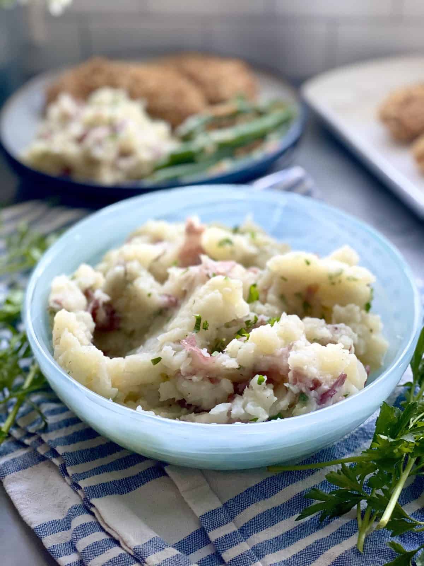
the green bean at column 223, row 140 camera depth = 0.726 meters.
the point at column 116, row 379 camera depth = 0.490 meters.
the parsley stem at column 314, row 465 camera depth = 0.477 meters.
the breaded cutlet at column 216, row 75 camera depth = 0.786 meters.
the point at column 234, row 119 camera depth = 0.766 meters.
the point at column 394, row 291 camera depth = 0.538 meters.
